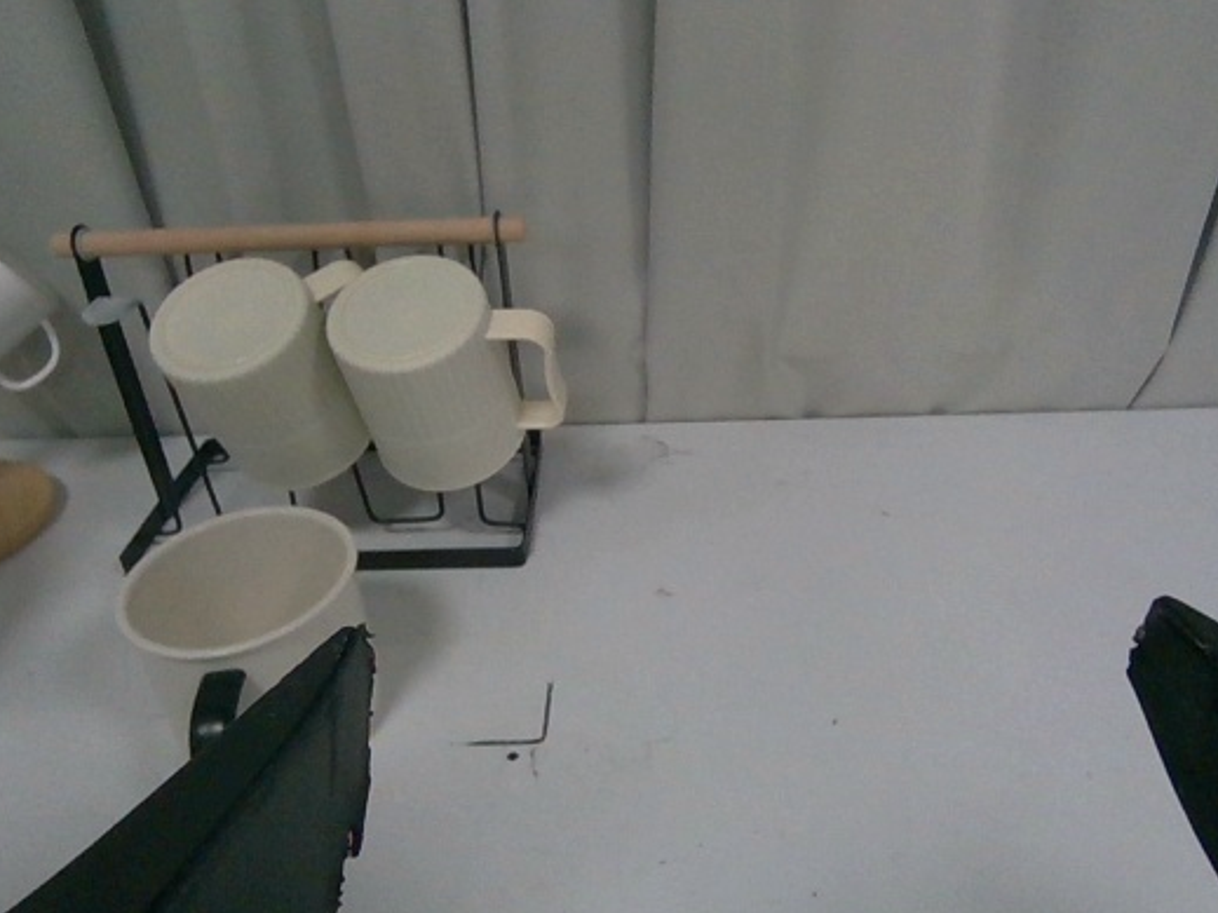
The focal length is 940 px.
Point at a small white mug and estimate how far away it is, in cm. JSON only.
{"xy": [240, 334], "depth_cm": 42.1}
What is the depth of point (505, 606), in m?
0.485
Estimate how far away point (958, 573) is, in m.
0.500
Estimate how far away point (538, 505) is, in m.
0.563
